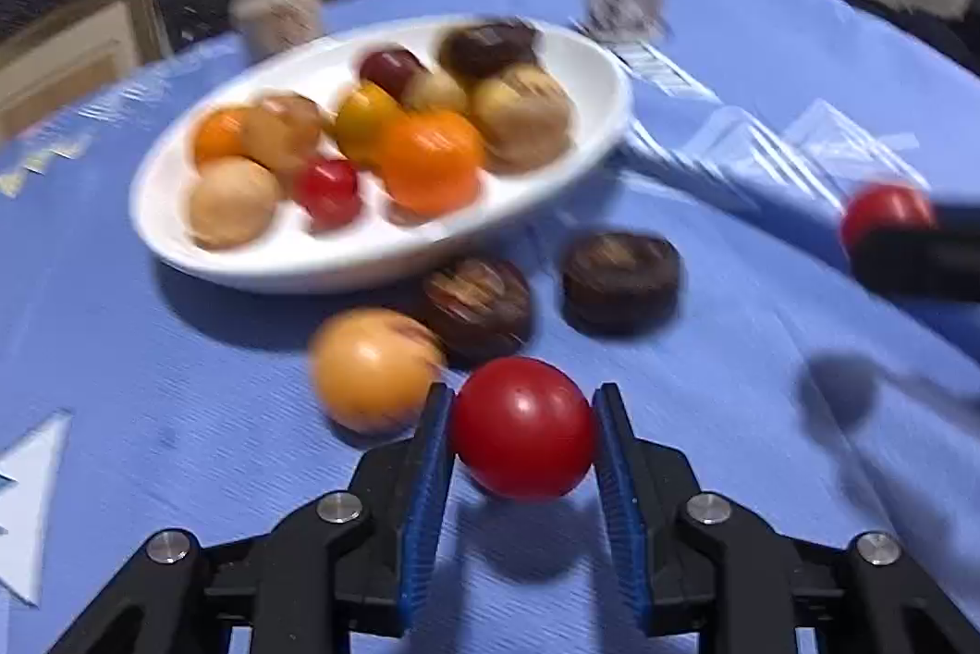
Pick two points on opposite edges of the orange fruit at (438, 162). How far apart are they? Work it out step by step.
Physical size ~ 4.2 cm
Endpoints: (380, 169), (483, 158)
Size in the image = sqrt((483 - 380)**2 + (169 - 158)**2) = 104 px
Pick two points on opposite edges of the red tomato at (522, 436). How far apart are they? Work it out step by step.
Physical size ~ 3.0 cm
Endpoints: (522, 357), (522, 499)
Size in the image = 499 - 357 = 142 px
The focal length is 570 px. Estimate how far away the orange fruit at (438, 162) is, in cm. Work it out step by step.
Depth = focal length * physical size / size in the image = 570 * 4.2 / 104 = 23.0 cm
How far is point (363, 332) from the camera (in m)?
0.17
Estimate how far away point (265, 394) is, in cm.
18.7
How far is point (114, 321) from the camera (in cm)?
22.3
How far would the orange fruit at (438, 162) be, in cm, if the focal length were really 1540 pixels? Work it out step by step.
Depth = focal length * physical size / size in the image = 1540 * 4.2 / 104 = 62.2 cm
